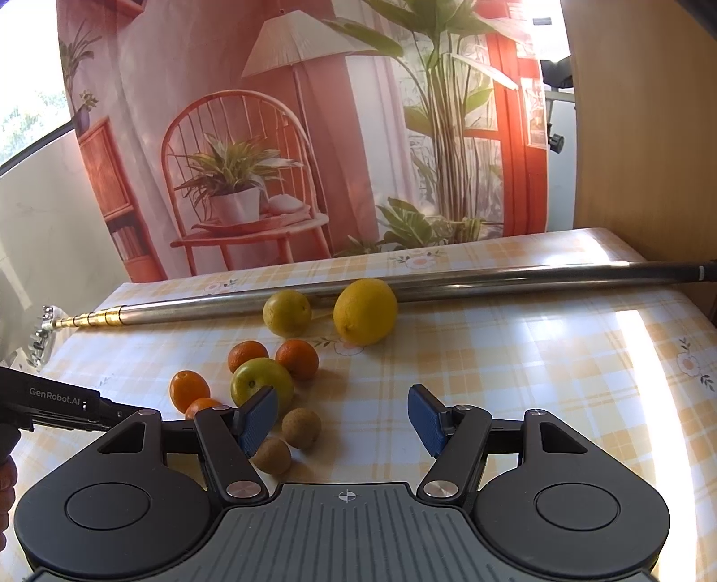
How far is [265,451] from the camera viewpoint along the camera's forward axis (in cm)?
21.3

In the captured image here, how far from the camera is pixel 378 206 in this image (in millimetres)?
764

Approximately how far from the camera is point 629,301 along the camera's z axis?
27.1 centimetres

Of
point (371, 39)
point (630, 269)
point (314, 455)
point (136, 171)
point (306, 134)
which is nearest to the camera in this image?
point (314, 455)

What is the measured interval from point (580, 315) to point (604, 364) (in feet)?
0.231

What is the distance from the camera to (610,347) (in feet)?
0.764

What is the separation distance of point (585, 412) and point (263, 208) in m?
0.803

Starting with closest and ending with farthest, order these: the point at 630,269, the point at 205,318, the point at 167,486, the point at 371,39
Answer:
1. the point at 167,486
2. the point at 630,269
3. the point at 205,318
4. the point at 371,39

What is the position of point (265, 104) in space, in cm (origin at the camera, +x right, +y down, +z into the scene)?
(-17.9, -47.7, 64.4)

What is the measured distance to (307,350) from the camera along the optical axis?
11.01 inches

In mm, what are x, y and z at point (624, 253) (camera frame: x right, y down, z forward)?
(404, -88, 355)

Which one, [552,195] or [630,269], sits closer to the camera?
[630,269]

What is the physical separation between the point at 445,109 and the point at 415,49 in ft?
0.484

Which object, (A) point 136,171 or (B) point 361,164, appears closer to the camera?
(B) point 361,164

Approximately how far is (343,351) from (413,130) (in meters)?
0.559

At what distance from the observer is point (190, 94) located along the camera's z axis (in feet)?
2.097

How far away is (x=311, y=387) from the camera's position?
0.282 meters

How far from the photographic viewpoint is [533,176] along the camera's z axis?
636mm

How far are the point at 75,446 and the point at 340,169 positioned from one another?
0.726 metres

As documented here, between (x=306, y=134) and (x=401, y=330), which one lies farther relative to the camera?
(x=306, y=134)

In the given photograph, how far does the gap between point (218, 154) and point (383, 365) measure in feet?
2.373

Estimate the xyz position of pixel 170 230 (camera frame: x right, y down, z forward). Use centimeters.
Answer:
(-52.9, -25.4, 90.6)

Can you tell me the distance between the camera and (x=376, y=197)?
0.752m
